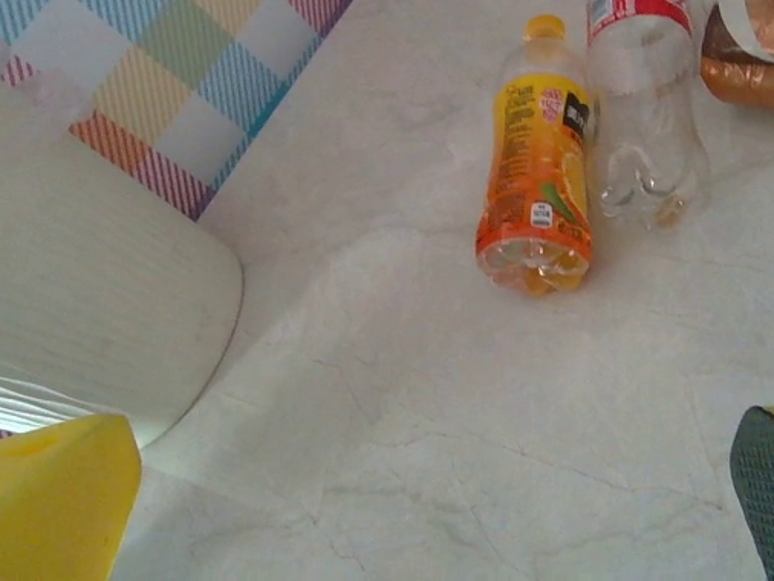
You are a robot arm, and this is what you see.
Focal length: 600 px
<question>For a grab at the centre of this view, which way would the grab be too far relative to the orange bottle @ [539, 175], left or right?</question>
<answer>left</answer>
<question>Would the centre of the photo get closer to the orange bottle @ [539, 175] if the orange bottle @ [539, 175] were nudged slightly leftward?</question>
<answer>yes</answer>
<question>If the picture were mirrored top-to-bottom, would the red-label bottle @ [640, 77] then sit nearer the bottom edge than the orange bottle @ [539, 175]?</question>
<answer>yes</answer>
